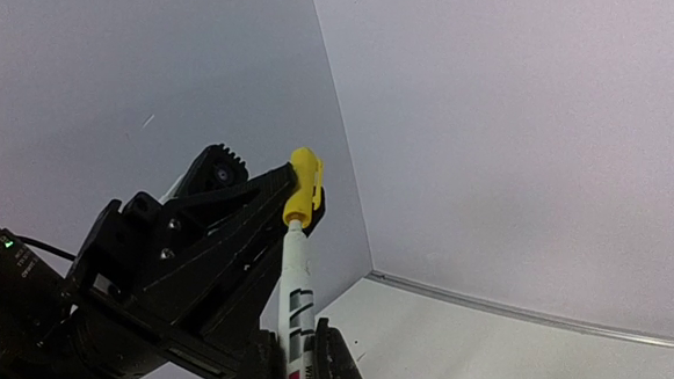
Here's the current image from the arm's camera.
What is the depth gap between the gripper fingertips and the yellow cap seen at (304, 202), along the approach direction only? 68 millimetres
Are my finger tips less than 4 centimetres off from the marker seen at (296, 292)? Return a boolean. true
